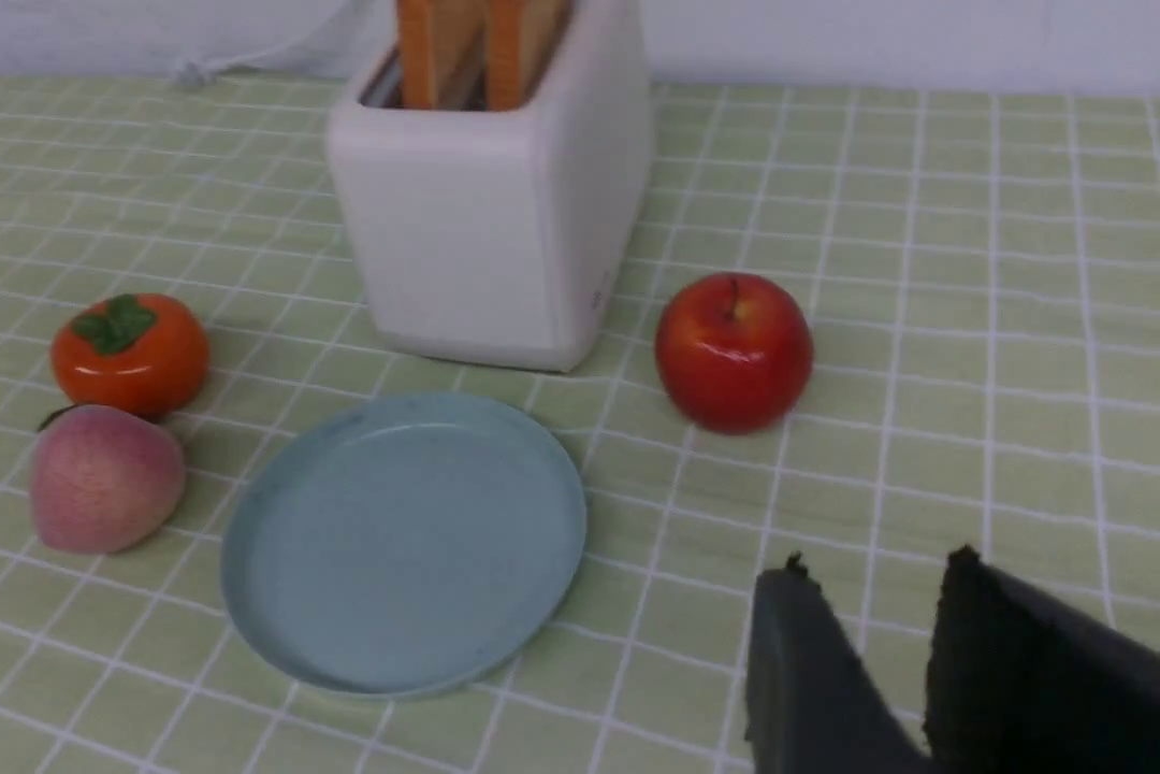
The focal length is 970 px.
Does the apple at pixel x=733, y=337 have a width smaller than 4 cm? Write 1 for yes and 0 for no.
0

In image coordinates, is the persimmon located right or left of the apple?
left

